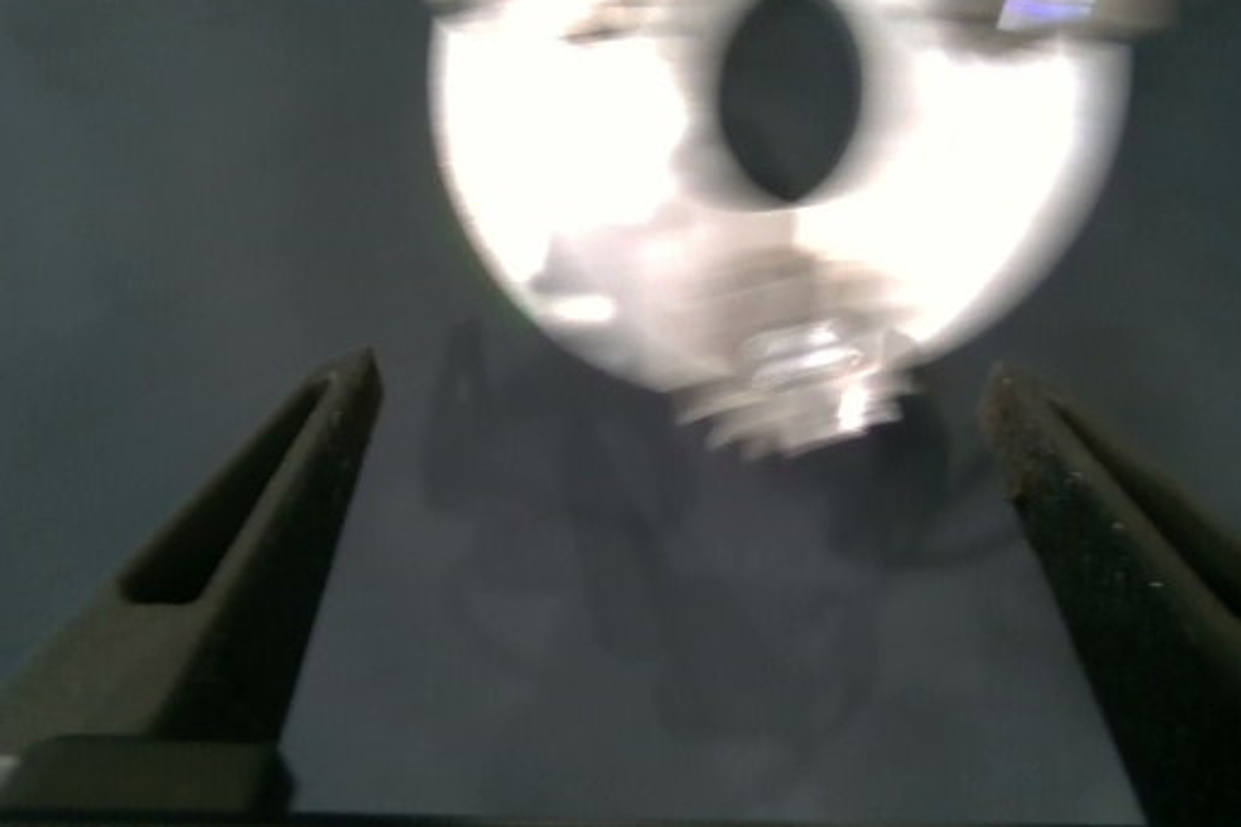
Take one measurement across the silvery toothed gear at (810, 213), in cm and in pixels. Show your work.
Real size ~ 14.8 cm
Edge pixels: (461, 213), (1085, 213)
Size in pixels = 1085 - 461 = 624 px
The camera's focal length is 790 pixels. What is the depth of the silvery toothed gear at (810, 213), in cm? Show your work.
Distance from the camera = focal length * real size / size in pixels = 790 * 14.8 / 624 = 18.7 cm
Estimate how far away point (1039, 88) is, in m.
0.17
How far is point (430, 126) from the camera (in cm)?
17.9
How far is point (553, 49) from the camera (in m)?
0.17
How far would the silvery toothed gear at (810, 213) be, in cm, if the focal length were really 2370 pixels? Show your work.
Distance from the camera = focal length * real size / size in pixels = 2370 * 14.8 / 624 = 56.2 cm
